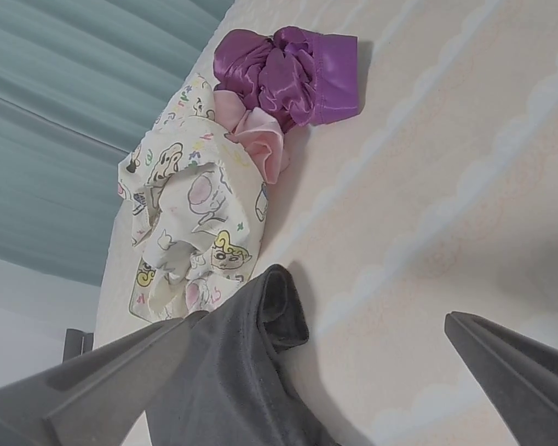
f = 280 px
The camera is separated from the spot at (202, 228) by 25.4 cm.
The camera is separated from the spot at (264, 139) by 25.3 cm.
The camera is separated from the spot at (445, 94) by 14.8 cm.
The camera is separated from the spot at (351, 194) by 19.8 cm.
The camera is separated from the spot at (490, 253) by 11.3 cm.
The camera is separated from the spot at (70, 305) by 233.3 cm.
